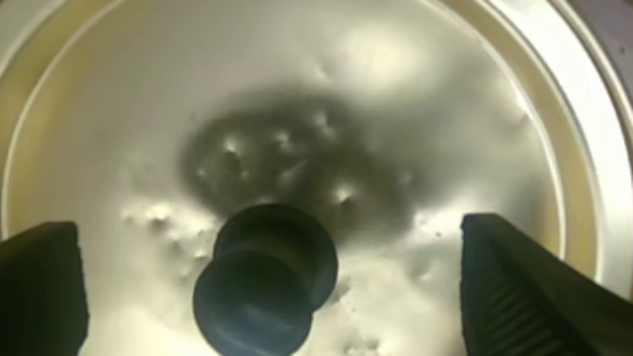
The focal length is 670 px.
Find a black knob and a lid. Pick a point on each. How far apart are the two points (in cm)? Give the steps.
Black knob: pixel (271, 272), depth ~ 12.4 cm
Lid: pixel (231, 40), depth ~ 14.8 cm
Offset across the image ~ 4.7 cm
Depth offset = 14.8 - 12.4 = 2.4 cm
Total distance = sqrt(offset across the image**2 + depth offset**2) = sqrt(4.7**2 + 2.4**2) = 5.3 cm
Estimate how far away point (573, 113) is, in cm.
14.6
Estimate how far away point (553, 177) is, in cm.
15.1
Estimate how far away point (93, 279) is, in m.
0.16
